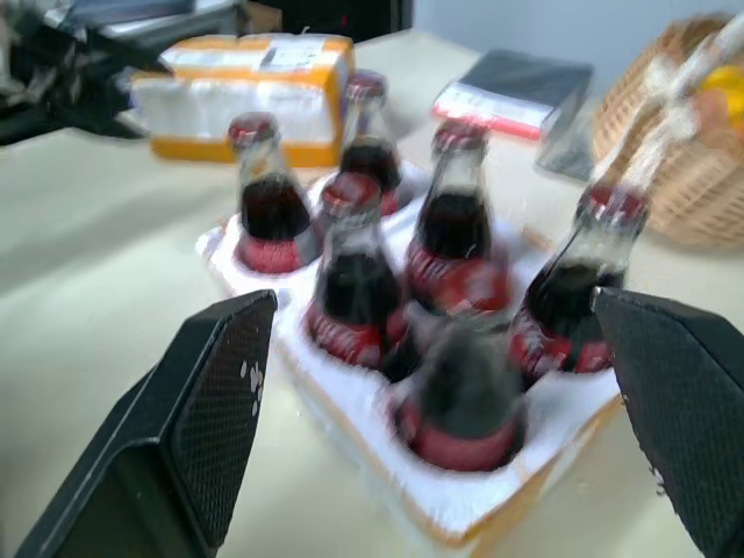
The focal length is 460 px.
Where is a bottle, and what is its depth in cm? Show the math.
Location: (280, 241)
Opposite edges: (269, 114), (280, 272)
Apparent size = √((280 − 269)² + (272 − 114)²) = 158 px
Real size ≈ 9.7 cm
Distance = focal length × real size / apparent size = 460 × 9.7 / 158 = 28.2 cm
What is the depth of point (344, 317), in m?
0.238
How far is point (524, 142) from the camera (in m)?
0.570
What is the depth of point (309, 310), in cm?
26.2
